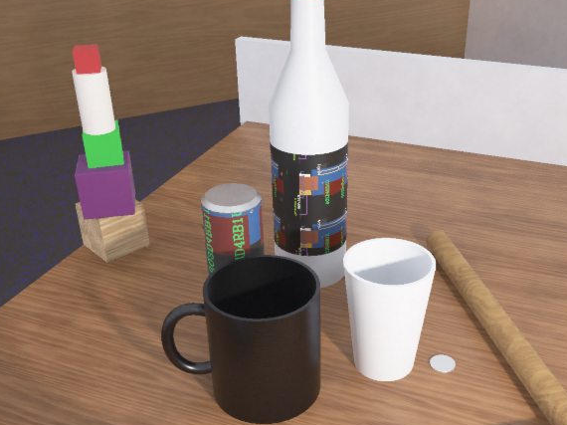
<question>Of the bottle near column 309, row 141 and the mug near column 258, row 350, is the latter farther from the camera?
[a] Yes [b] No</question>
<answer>[b] No</answer>
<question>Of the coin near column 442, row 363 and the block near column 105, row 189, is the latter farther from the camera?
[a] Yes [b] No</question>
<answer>[a] Yes</answer>
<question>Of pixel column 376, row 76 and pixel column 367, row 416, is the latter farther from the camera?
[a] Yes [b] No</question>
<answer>[b] No</answer>
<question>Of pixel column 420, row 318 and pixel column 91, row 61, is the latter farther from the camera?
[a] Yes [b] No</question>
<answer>[a] Yes</answer>
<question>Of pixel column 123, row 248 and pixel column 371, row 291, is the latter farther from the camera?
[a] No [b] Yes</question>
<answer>[a] No</answer>
